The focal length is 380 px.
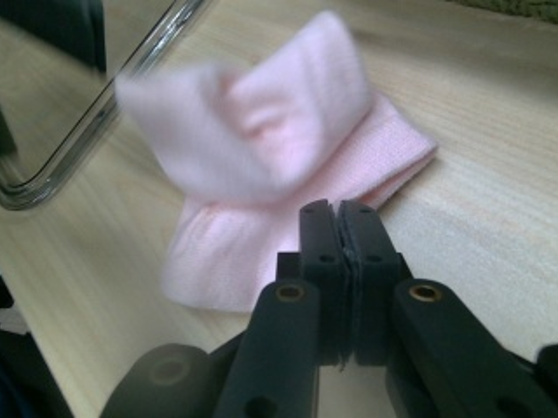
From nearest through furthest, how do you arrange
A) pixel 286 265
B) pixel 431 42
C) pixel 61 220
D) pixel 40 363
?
pixel 286 265 → pixel 431 42 → pixel 61 220 → pixel 40 363

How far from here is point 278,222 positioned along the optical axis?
10.4 cm

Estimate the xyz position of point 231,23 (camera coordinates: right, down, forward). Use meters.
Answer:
(-0.023, -0.089, 0.181)

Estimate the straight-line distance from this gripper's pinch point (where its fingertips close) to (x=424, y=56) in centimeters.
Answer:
7.0

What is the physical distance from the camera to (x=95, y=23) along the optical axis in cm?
10.0

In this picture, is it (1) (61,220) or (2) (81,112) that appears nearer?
(1) (61,220)

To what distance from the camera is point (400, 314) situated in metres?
0.063

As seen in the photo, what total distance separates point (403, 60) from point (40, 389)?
26.0 cm

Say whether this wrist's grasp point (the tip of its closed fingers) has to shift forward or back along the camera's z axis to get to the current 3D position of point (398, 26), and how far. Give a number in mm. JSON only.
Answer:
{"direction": "forward", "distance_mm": 25}

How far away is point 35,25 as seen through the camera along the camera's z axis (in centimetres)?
10.4

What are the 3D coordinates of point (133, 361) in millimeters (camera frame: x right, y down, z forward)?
(-52, 55, 139)

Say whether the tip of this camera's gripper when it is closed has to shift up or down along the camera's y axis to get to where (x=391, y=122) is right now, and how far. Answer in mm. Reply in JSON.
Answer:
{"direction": "up", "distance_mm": 30}

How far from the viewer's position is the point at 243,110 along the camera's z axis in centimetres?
11.1

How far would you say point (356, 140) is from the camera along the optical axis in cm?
10.1

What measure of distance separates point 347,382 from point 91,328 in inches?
4.18

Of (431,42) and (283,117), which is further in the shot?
(431,42)

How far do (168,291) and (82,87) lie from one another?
5.57 inches

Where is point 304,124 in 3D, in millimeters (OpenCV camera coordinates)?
(7, -23, 101)

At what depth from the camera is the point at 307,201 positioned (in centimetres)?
10.2

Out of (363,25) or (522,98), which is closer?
(522,98)

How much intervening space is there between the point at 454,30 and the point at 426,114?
33 millimetres

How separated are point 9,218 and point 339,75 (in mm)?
193

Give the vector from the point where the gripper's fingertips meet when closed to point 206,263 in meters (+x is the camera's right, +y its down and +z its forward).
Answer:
(-0.037, 0.010, 0.001)

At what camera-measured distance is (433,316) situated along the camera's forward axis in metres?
0.058

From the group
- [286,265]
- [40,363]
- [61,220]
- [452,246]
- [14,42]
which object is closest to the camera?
[286,265]

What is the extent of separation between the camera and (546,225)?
94 mm

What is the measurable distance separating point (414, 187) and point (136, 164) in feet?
0.409
